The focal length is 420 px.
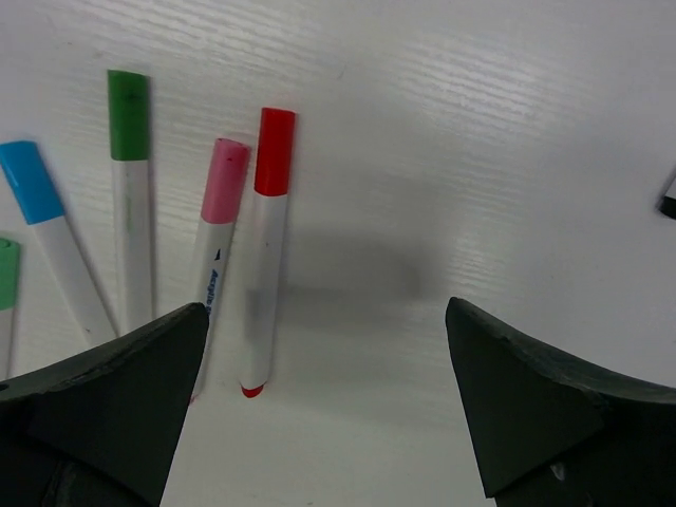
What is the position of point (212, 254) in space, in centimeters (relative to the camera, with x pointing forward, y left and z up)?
(16.9, 5.1, 0.1)

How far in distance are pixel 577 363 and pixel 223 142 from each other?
0.130 meters

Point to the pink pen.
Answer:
(217, 248)

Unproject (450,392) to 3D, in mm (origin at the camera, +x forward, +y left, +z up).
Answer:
(194, -52, -63)

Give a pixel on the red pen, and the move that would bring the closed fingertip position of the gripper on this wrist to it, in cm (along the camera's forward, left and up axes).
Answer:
(261,285), offset (2.5, 2.8, 0.7)

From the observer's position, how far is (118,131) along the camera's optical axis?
148mm

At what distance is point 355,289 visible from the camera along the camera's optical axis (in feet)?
0.579

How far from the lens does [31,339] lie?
18.6 cm

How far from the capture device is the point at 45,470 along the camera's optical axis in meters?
0.068

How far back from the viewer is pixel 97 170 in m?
0.160

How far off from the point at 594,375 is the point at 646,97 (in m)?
0.123

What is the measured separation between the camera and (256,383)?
0.186m

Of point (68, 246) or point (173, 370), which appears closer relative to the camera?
point (173, 370)

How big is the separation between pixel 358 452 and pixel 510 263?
0.118m

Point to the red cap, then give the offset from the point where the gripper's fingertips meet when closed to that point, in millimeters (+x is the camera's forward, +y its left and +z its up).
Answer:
(274, 152), offset (2, 19, 57)

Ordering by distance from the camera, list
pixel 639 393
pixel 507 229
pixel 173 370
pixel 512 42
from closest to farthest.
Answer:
1. pixel 639 393
2. pixel 173 370
3. pixel 512 42
4. pixel 507 229

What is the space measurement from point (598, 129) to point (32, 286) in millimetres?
237

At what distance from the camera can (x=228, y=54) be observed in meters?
0.146

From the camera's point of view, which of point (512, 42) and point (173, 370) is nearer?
point (173, 370)

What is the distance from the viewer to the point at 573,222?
0.544 ft
